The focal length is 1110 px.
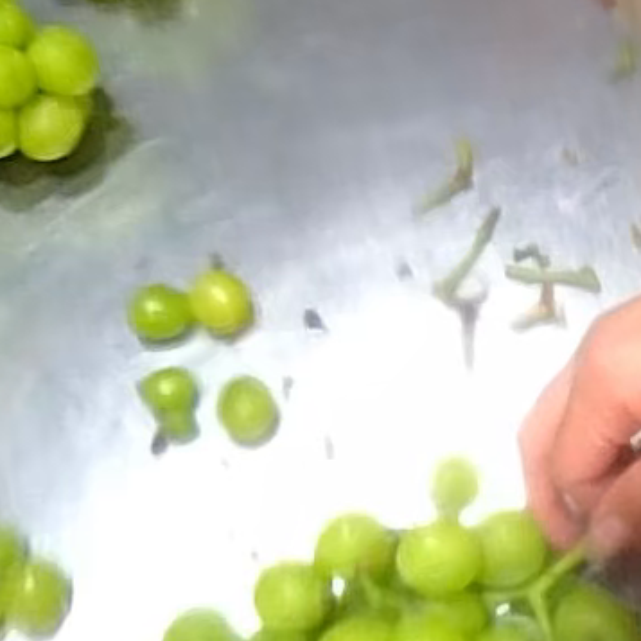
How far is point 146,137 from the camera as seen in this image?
0.558m

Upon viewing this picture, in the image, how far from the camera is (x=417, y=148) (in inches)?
21.26

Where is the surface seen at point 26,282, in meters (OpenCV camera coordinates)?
(-0.135, -0.019, 0.539)

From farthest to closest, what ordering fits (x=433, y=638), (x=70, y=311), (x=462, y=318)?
(x=70, y=311) → (x=462, y=318) → (x=433, y=638)

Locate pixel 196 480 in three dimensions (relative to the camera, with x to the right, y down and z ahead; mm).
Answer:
(-49, 65, 477)

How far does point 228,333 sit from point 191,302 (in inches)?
0.93

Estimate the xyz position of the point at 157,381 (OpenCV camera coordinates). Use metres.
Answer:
(-0.069, 0.025, 0.497)

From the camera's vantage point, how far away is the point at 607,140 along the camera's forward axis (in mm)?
511

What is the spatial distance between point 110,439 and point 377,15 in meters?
0.255

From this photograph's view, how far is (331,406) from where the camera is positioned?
0.469m

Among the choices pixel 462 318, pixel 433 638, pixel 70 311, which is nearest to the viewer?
pixel 433 638

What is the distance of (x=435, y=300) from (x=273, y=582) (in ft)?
0.490

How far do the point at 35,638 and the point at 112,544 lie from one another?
0.145ft

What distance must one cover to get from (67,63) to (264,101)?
107 millimetres

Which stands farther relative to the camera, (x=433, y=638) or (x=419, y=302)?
(x=419, y=302)

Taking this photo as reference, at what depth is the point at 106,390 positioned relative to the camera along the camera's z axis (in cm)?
51.6

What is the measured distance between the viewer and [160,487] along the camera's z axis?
0.484 metres

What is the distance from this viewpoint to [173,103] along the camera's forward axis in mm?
573

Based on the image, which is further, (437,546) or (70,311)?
(70,311)

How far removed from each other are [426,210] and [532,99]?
0.273 feet

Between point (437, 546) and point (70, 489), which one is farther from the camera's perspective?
point (70, 489)

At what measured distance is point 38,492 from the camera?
50.3 cm

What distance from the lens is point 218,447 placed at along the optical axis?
1.566ft
